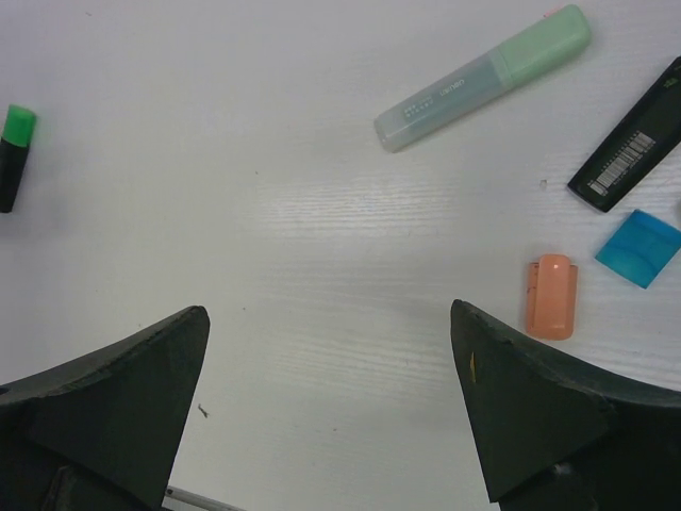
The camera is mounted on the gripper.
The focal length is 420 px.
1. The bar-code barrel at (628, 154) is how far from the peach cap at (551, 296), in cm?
7.7
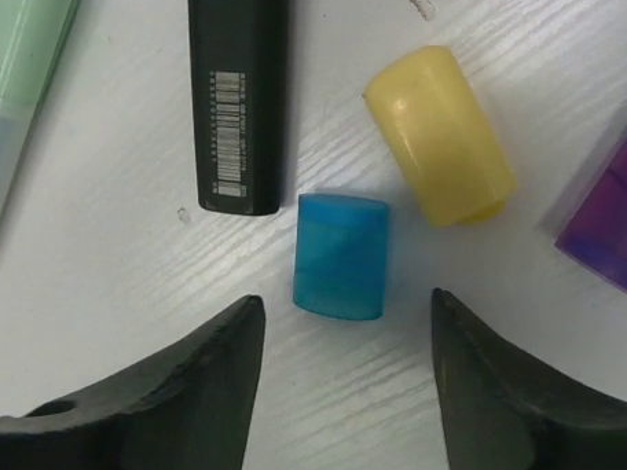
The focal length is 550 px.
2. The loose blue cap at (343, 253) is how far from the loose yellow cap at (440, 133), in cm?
3.9
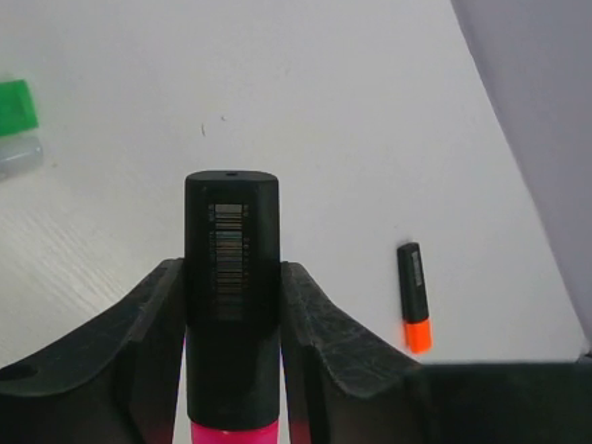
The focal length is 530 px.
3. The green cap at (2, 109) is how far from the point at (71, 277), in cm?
10.1
